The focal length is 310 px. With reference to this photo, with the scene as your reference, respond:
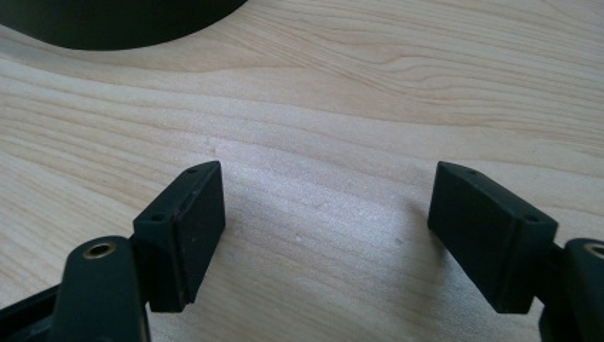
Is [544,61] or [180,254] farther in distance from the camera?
[544,61]

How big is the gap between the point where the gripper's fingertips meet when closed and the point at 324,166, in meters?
0.008

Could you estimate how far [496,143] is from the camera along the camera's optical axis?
0.12 metres

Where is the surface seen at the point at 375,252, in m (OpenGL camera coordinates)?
(0.024, -0.026, -0.099)

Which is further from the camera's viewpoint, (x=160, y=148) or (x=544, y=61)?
(x=544, y=61)

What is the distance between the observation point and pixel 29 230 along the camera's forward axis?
10.2 cm

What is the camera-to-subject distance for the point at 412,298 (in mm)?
93

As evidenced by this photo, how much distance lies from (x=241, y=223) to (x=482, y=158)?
0.298 ft

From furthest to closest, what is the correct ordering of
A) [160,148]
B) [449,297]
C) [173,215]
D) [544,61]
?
1. [544,61]
2. [160,148]
3. [449,297]
4. [173,215]

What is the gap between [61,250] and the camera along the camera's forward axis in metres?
0.10

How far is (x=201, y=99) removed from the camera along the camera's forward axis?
128 mm

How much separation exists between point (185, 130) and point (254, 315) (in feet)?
0.24

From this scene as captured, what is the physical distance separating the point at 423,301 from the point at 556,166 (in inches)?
2.90

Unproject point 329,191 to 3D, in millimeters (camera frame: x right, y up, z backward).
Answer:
(10, -7, -109)

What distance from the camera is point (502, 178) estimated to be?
11.1 cm

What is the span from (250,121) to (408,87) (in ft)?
0.22

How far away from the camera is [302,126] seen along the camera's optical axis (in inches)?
4.79

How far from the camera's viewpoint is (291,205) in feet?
0.35

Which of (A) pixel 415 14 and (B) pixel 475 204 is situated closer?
(B) pixel 475 204

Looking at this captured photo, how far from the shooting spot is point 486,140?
119 mm

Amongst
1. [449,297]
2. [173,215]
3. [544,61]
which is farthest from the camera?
[544,61]

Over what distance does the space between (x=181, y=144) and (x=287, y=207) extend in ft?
0.16

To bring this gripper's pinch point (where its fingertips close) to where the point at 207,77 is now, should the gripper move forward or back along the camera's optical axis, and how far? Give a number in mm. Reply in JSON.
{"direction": "forward", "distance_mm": 21}

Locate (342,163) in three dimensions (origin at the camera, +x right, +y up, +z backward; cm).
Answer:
(1.5, 0.3, -11.4)

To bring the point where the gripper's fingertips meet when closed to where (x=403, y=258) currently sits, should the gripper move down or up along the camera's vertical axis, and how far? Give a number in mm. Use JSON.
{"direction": "down", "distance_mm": 21}

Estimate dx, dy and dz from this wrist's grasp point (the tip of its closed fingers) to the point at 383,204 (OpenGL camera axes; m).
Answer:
(0.019, -0.005, 0.006)

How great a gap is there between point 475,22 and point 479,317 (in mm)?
135
